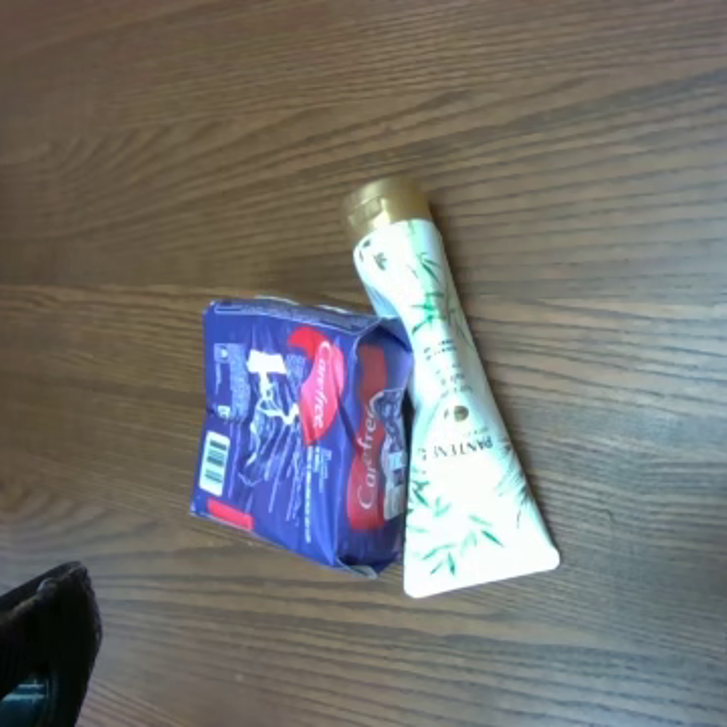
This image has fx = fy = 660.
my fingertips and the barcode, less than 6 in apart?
no
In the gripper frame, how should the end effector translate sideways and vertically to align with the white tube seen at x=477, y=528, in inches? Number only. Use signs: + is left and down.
(-1.2, 5.2)
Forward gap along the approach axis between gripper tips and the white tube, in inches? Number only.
7.1
